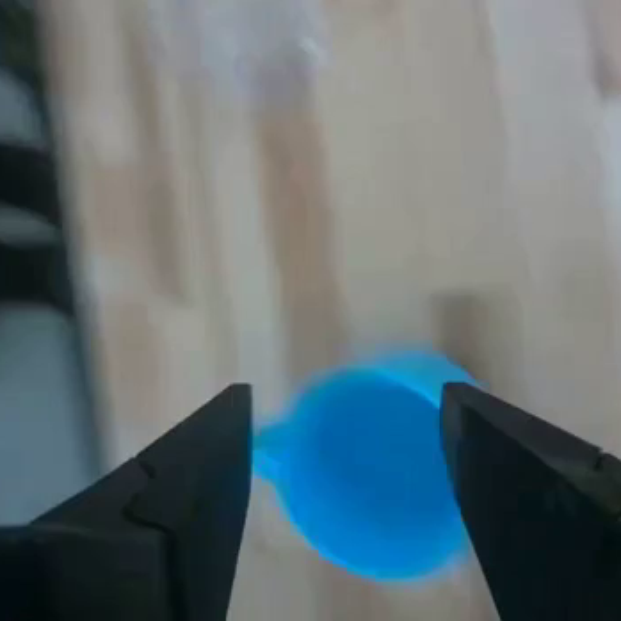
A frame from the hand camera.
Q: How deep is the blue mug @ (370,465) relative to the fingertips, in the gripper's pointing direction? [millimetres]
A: The blue mug @ (370,465) is 108 mm ahead.
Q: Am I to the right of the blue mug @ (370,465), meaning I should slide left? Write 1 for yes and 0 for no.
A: 0
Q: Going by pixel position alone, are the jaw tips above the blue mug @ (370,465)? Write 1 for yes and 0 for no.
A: 1.
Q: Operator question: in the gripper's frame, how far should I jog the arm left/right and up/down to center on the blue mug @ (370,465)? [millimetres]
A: The gripper should go 22 mm right and 94 mm down.
